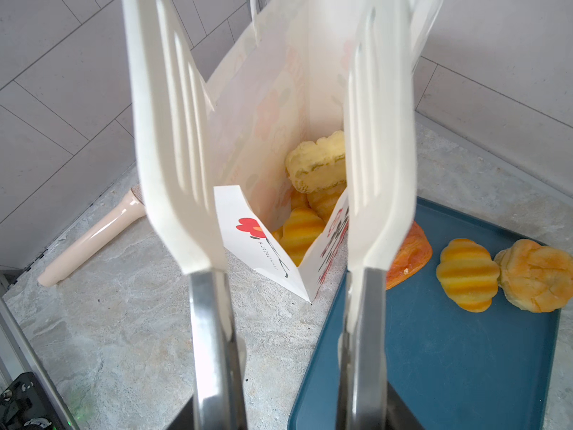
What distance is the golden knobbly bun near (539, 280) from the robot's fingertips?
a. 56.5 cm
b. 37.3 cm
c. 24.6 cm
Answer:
b
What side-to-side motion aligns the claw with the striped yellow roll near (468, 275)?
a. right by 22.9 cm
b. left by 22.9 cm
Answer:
a
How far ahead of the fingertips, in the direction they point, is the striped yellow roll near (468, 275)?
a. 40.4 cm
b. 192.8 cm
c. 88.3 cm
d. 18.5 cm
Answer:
d
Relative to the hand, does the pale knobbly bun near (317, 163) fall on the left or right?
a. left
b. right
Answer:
b
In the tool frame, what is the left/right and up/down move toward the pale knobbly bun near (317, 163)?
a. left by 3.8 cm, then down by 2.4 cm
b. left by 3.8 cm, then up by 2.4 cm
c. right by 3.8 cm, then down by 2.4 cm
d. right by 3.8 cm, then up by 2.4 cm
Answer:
d
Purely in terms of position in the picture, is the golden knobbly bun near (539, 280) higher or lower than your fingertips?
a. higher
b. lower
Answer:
a
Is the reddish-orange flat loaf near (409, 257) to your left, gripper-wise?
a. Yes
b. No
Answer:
b
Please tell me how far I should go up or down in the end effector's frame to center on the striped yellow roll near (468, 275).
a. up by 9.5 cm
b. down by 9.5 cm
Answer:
b
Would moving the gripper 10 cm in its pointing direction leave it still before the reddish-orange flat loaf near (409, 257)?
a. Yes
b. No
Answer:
a
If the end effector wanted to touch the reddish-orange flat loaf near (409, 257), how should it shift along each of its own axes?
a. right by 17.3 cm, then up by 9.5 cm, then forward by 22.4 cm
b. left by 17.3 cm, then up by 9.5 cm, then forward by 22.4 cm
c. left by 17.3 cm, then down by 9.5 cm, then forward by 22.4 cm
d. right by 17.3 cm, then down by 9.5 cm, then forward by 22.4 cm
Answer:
d
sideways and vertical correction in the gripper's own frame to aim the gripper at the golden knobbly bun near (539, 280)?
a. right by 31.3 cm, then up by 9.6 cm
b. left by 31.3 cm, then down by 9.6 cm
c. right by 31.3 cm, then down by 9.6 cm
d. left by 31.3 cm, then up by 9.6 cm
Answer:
c
